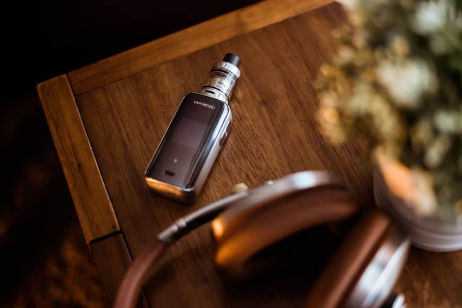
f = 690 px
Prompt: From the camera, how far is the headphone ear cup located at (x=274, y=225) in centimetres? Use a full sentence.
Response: From the viewpoint of this photo, the headphone ear cup located at (x=274, y=225) is 42.2 centimeters away.

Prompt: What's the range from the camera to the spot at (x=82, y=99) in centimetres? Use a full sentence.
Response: The spot at (x=82, y=99) lies at roughly 57.3 centimeters from the camera.

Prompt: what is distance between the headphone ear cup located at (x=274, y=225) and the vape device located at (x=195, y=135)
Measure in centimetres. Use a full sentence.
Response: From the headphone ear cup located at (x=274, y=225) to the vape device located at (x=195, y=135) it is 12.5 centimeters.

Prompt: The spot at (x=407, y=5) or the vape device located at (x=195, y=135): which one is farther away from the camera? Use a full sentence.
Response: Comparing the vape device located at (x=195, y=135) and the spot at (x=407, y=5), the more distant object is the vape device located at (x=195, y=135).

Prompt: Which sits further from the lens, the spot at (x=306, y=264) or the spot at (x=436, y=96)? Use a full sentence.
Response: Looking at the spot at (x=436, y=96) and the spot at (x=306, y=264), the one further back is the spot at (x=306, y=264).

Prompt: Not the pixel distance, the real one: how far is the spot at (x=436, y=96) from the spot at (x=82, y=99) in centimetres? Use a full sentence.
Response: The spot at (x=436, y=96) and the spot at (x=82, y=99) are 30.8 centimeters apart.

